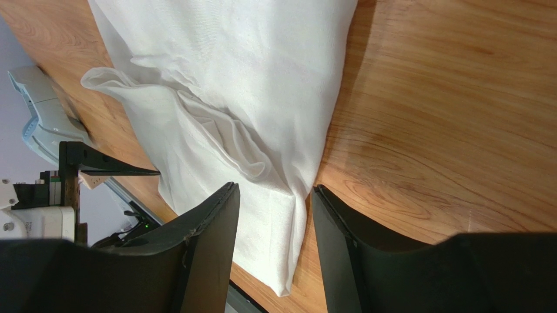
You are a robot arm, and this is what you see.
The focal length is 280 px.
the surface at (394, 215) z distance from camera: 15.0 centimeters
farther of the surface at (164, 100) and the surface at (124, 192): the surface at (124, 192)
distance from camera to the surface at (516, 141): 9.4 centimeters
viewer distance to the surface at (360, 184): 15.4 centimeters
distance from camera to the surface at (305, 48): 12.1 centimeters
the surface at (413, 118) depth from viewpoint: 11.4 centimeters
